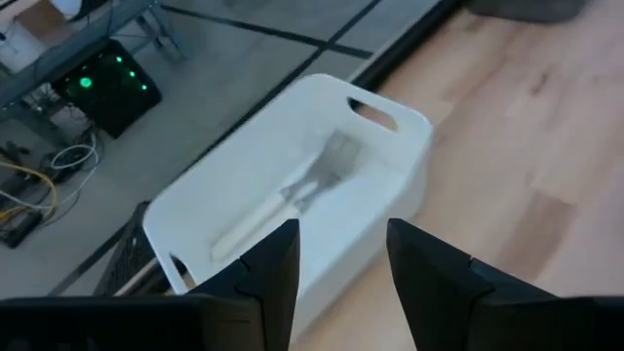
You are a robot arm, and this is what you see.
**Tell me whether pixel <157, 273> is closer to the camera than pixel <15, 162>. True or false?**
True

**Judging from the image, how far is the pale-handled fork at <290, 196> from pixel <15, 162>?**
2.933m

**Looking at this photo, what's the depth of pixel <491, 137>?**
0.283m

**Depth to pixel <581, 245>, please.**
0.211m

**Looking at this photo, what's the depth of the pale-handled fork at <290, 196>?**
0.305m

